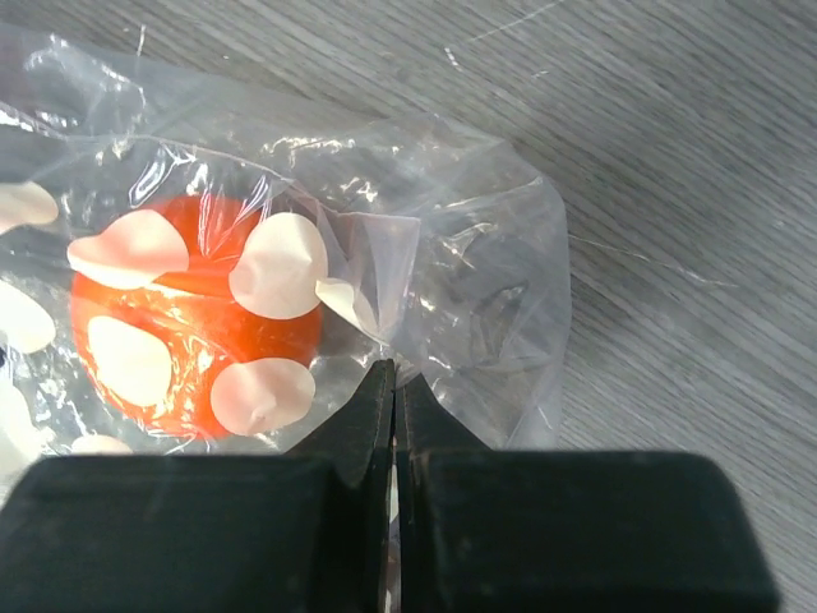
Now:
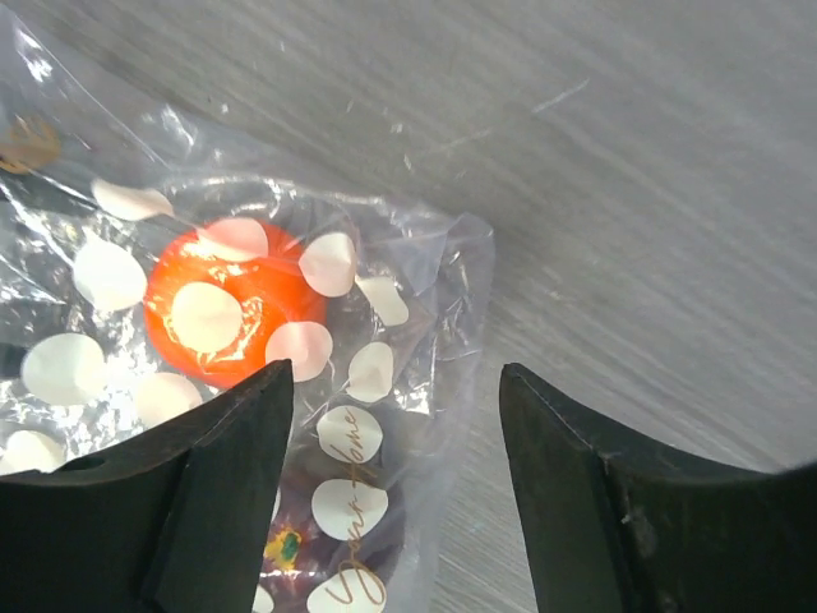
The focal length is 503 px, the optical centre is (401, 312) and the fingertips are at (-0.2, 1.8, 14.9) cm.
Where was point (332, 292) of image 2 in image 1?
[283, 314]
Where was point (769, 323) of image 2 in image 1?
out of view
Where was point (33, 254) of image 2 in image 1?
out of view
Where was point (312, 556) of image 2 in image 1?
out of view
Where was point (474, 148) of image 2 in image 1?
[570, 20]
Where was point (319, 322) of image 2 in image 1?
[281, 355]
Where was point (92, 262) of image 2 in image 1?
out of view
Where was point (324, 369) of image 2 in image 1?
[312, 408]
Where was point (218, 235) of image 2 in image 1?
[109, 246]
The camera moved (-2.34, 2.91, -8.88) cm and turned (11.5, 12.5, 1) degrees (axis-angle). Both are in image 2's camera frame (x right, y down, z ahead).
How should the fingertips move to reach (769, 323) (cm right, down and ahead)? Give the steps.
Match in image 1: out of view, so can't triangulate
Estimated depth ≈ 25.6 cm
Right of the camera ≈ 19.0 cm
Down from the camera ≈ 0.6 cm
From the fingertips = (right, down, depth) - fingertips = (19.0, 0.6, 25.6) - (-0.2, 1.8, 14.9) = (19.2, -1.2, 10.7) cm
Would closing now pinch that exact spot? no
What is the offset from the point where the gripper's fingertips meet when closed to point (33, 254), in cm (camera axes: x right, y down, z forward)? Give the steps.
Match in image 1: out of view, so can't triangulate
Estimated depth ≈ 20.0 cm
Right of the camera ≈ -14.8 cm
Down from the camera ≈ -2.3 cm
From the fingertips = (right, down, depth) - fingertips = (-14.8, -2.3, 20.0) - (-0.2, 1.8, 14.9) = (-14.6, -4.1, 5.1) cm
Would closing now pinch that exact spot? no
